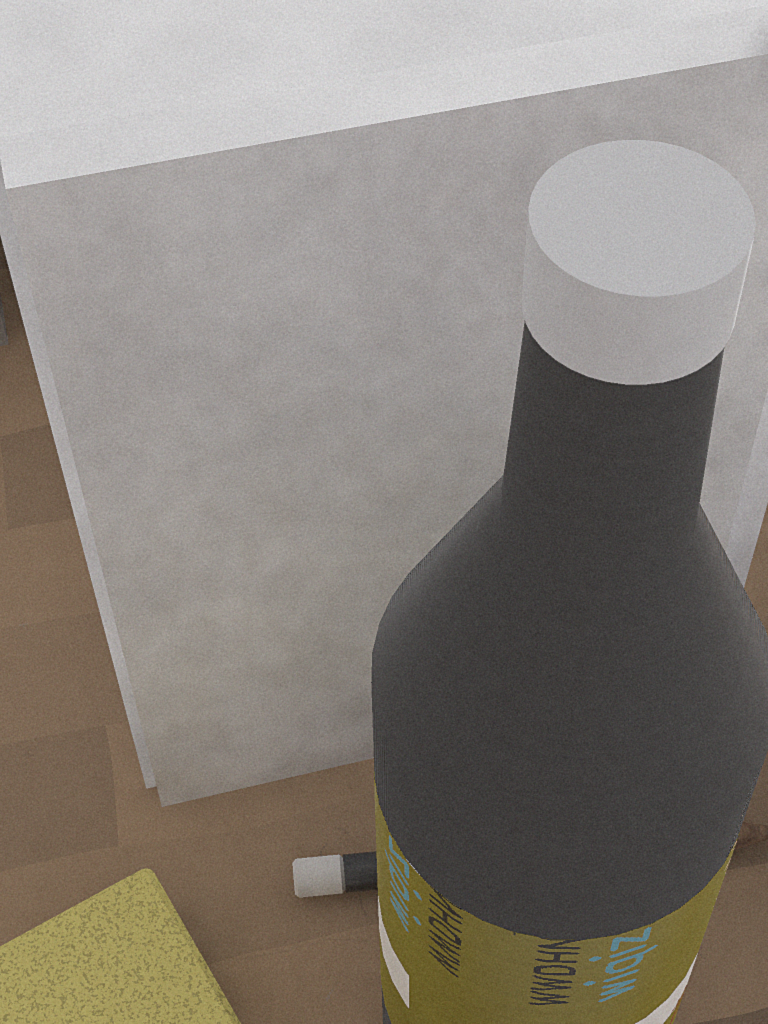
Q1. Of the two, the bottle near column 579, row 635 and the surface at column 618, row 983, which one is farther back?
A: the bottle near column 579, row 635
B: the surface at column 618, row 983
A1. B: the surface at column 618, row 983

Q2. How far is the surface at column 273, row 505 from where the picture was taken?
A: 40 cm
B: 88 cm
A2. A: 40 cm

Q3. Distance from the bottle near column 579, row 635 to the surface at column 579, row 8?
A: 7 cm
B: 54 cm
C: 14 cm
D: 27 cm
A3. C: 14 cm

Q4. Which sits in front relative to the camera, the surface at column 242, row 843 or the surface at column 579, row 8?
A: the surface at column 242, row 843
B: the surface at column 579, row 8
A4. B: the surface at column 579, row 8

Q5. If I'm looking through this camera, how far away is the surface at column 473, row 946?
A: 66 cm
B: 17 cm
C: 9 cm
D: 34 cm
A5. D: 34 cm

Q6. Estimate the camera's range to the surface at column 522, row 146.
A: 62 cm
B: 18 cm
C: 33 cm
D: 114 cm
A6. C: 33 cm

